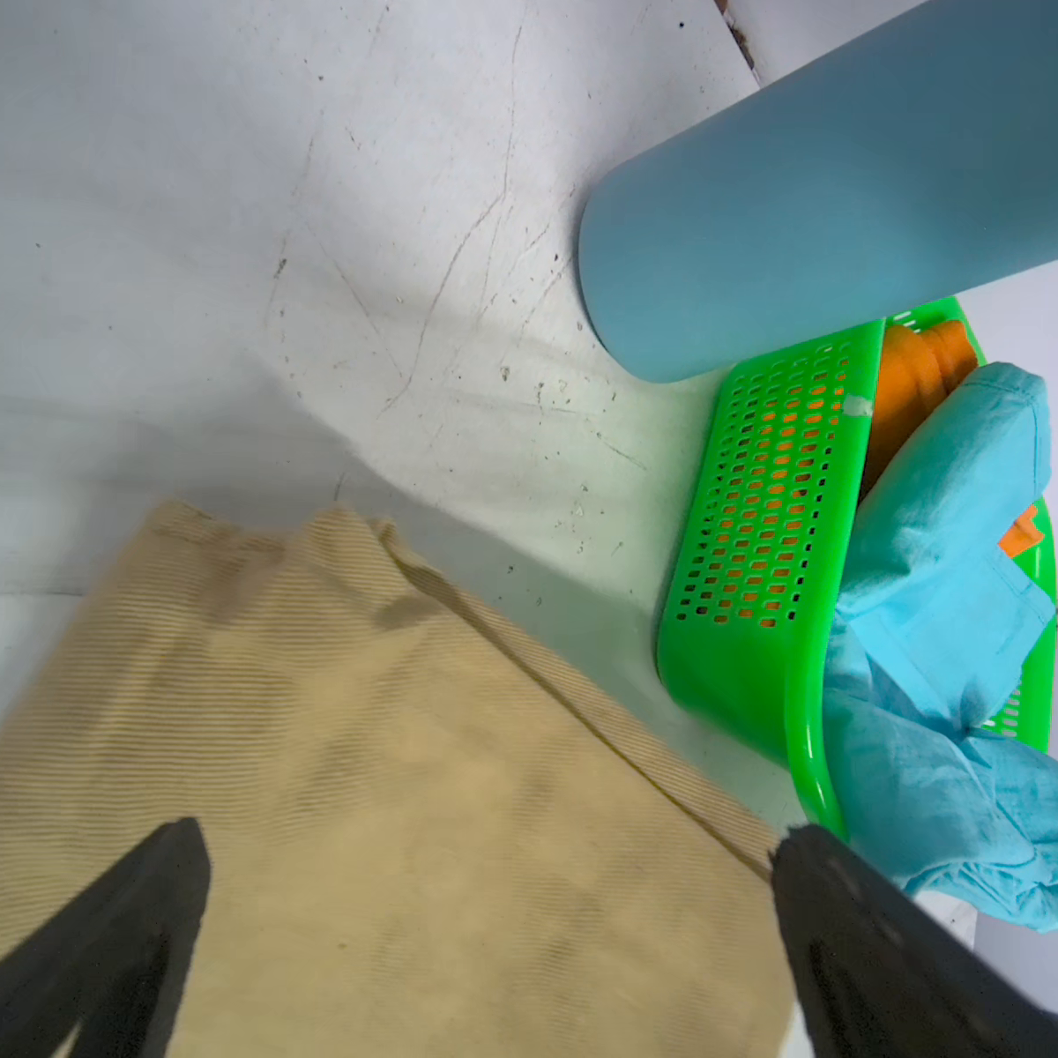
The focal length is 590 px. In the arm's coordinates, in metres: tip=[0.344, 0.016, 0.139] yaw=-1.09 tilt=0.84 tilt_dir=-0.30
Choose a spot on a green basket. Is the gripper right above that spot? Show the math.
Green basket: at (756, 578)
Spot straight below the gripper: (303, 737)
Error right in the image ~ 0.187 m
Error up in the image ~ 0.041 m
Image right, in the arm's axes = (cos(yaw), sin(yaw)) = (cos(-1.09), sin(-1.09)) = (0.462, -0.887)
Image up, in the arm's axes = (-sin(yaw), cos(yaw)) = (0.887, 0.462)
Move = error right * image right + error up * image up = 0.187 * (0.462, -0.887) + 0.041 * (0.887, 0.462) = (0.123, -0.147) m
New position = tip + move = (0.344, 0.016) + (0.123, -0.147) = (0.467, -0.131) m
Distance to move = sqrt(0.123**2 + (-0.147)**2) = 0.192 m
Lined up (within 0.02 m)? 0.192 >= 0.02, so no
